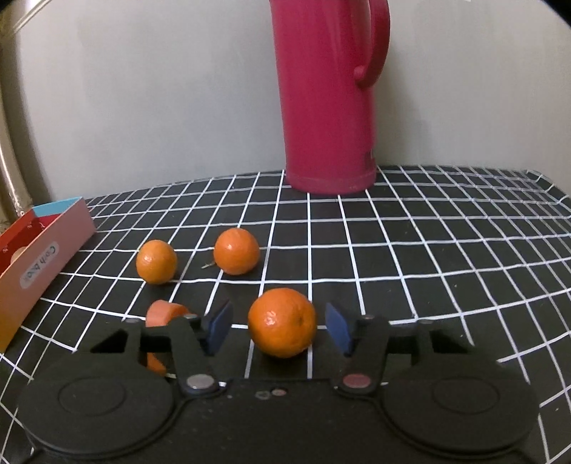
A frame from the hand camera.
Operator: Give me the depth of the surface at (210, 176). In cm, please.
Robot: Somewhere near 46.4 cm.
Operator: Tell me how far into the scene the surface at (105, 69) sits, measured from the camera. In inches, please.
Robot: Maybe 13.6 in.
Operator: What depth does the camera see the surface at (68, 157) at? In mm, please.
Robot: I'd estimate 450 mm.
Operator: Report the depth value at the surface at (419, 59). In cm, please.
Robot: The surface at (419, 59) sits about 31.4 cm away.
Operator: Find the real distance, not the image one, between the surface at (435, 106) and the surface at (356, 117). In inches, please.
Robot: Somewhere around 8.3 in.
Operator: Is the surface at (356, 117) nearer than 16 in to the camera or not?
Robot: yes
